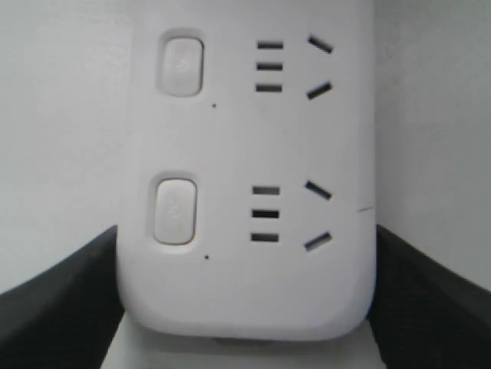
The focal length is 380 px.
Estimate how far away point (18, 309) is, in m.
0.070
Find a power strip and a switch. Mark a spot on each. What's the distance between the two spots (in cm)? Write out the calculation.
Power strip: at (246, 238), depth ≈ 9.6 cm
Switch: at (176, 194), depth ≈ 9.9 cm
Difference in the image plane ≈ 2.1 cm
Depth difference = 9.9 - 9.6 = 0.3 cm
Straight-line distance = sqrt(difference in the image plane^2 + depth difference^2) = sqrt(2.1^2 + 0.3^2) = 2.1 cm
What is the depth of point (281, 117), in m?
0.101
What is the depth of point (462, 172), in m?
0.131
